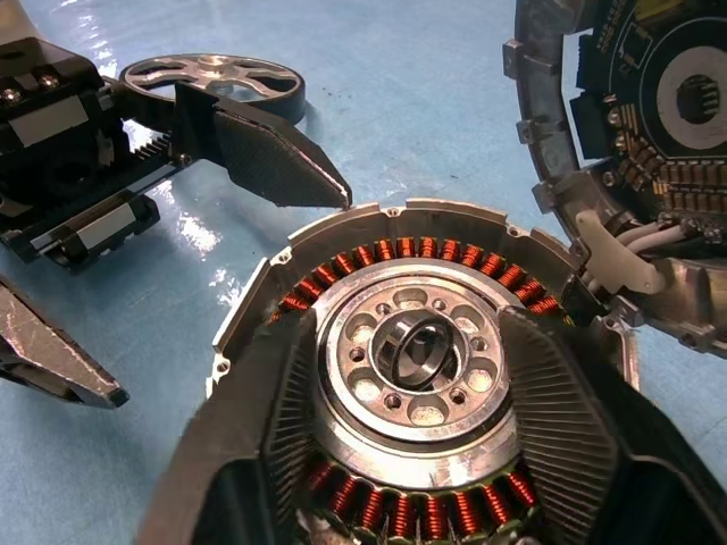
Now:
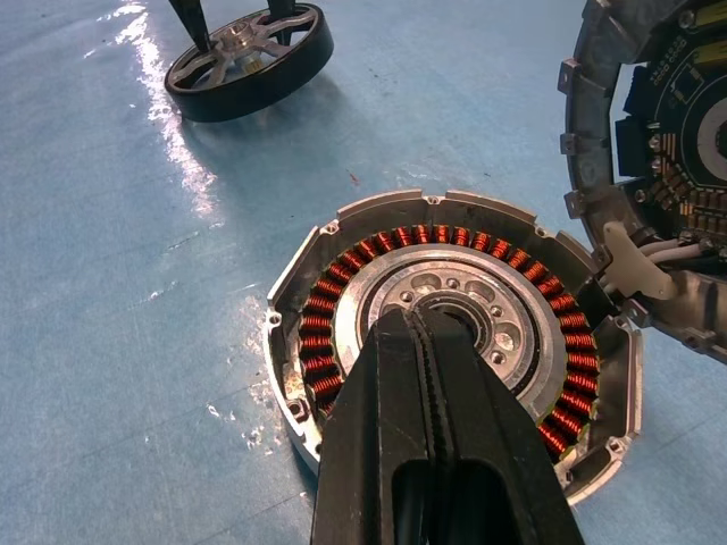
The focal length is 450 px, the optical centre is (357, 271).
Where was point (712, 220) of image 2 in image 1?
[690, 197]
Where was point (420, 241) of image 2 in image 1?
[383, 258]
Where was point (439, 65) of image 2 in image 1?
[393, 72]
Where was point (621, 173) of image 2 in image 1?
[586, 156]
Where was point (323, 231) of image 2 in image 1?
[274, 261]
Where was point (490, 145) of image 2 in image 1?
[455, 146]
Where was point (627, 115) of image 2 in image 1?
[581, 91]
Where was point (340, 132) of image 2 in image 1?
hidden
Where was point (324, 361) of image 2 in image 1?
hidden
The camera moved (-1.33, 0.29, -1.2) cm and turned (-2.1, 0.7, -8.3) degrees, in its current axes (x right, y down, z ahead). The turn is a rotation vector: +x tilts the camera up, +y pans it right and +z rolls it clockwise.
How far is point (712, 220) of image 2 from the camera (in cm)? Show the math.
Match in image 1: (690, 197)
Lens distortion: small
Corrected for the turn = (690, 197) rotated by (2.1, -0.7, 8.3) degrees = (691, 229)
Parallax in x = 691 - 712 = -21 px
Pixels from centre = 691 - 357 = 334 px
Depth = (focal length * move right - pixels from centre * move ahead) / parallax = (450 * (-1.33) - 334 * (-1.2)) / (-21) = (-598.5 - (-400.8)) / (-21) = -197.7 / (-21) = 9.4 cm
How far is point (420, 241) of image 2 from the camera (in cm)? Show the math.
Match in image 1: (383, 258)
Lens distortion: small
Corrected for the turn = (383, 258) rotated by (2.1, -0.7, 8.3) degrees = (380, 245)
Parallax in x = 380 - 420 = -40 px
Pixels from centre = 380 - 357 = 23 px
Depth = (focal length * move right - pixels from centre * move ahead) / parallax = (450 * (-1.33) - 23 * (-1.2)) / (-40) = (-598.5 - (-27.6)) / (-40) = -570.9 / (-40) = 14.3 cm
